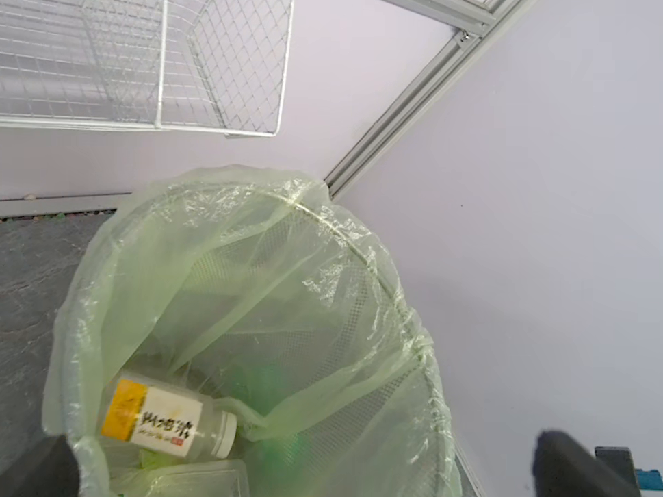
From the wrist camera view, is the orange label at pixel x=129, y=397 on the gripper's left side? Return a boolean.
true
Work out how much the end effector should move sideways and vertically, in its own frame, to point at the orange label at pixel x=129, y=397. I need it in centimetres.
left: 14.3 centimetres; down: 24.1 centimetres
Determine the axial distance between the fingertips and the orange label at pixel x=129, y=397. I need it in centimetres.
23.4 centimetres
